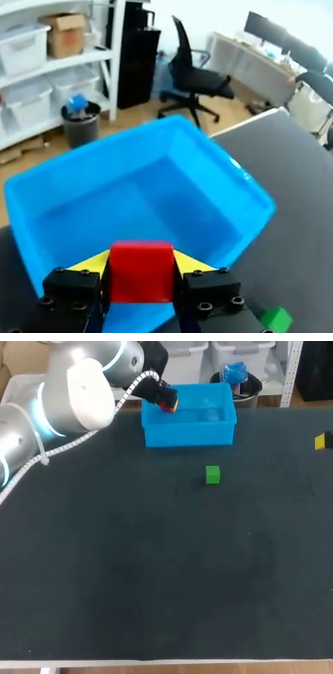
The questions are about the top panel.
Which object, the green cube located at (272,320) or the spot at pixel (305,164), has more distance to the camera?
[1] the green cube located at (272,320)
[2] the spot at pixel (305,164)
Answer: 2
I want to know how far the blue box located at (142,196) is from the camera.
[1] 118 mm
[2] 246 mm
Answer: 2
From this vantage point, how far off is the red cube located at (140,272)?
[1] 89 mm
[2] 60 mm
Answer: 1
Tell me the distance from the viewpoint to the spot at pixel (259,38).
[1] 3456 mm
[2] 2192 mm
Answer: 2
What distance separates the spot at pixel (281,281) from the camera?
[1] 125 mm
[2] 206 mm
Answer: 2
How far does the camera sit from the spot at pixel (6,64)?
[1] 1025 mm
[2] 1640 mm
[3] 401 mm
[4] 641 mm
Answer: 4
